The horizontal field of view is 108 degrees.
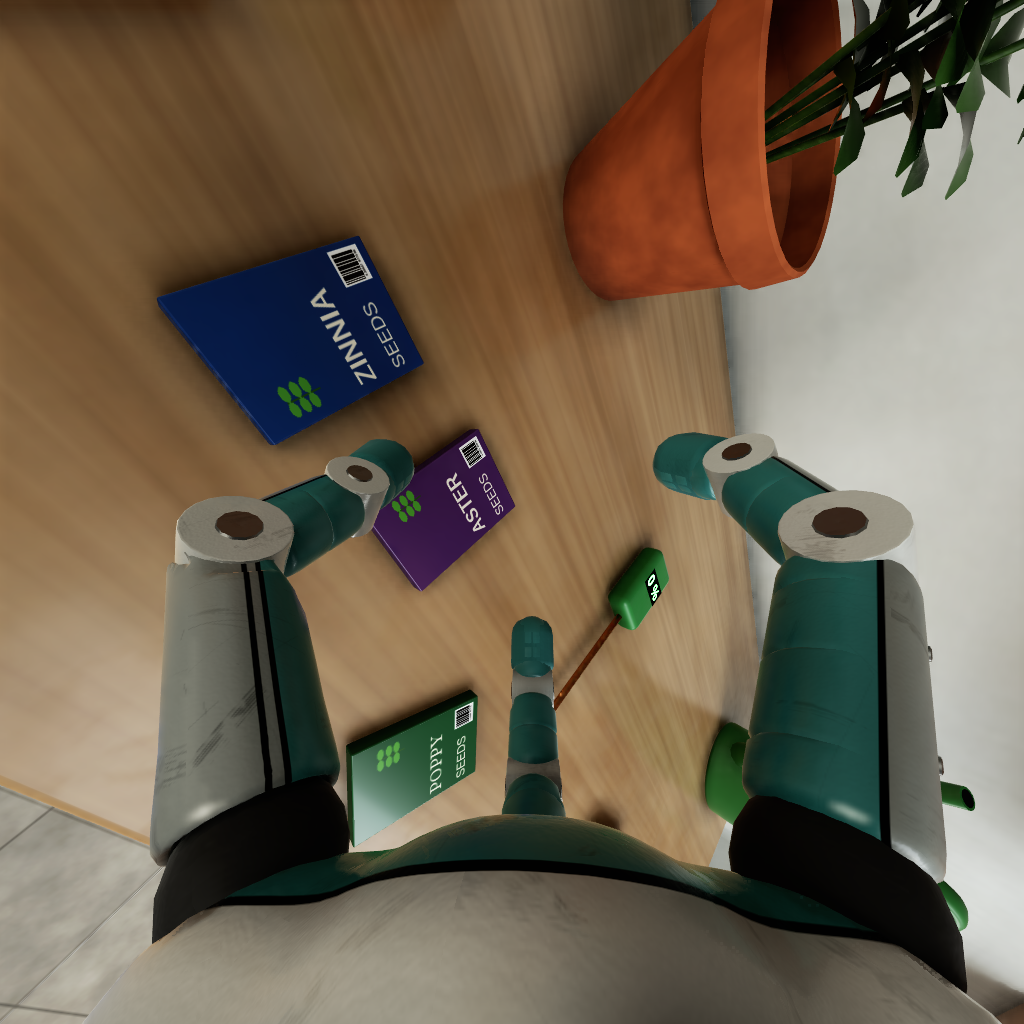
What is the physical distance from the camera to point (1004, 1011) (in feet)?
3.240

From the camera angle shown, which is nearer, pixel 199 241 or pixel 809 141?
pixel 199 241

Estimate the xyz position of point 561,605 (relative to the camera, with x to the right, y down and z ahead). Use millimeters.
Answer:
(43, 81, 318)

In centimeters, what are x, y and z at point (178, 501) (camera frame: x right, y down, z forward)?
(-13.4, -0.4, 14.9)

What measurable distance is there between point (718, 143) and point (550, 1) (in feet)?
0.559

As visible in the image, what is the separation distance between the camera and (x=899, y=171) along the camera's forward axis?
0.158 m

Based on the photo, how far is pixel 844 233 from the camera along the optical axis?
1.117 ft

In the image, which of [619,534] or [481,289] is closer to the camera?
[481,289]

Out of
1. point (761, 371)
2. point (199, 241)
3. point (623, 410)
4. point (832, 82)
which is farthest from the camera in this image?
point (761, 371)

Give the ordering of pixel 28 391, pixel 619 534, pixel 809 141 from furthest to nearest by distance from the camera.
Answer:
pixel 619 534
pixel 809 141
pixel 28 391

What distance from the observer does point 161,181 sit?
13.3 centimetres

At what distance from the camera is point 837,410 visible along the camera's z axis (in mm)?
426

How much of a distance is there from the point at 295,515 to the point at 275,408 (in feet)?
0.352

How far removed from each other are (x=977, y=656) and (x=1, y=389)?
89.2cm

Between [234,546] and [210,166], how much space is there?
17.1cm

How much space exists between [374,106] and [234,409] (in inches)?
6.21

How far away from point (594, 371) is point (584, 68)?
7.66 inches

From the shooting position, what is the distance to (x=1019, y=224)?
0.917ft

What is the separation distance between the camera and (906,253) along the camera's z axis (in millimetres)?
324

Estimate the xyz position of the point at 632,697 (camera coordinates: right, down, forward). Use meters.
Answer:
(0.140, 0.215, 0.428)

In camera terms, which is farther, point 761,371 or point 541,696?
point 761,371

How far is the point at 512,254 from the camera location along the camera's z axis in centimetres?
23.5

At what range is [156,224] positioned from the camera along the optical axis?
0.134 metres
